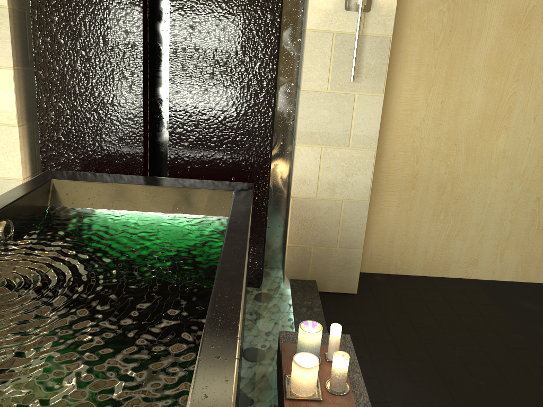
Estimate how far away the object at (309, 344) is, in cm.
187.4
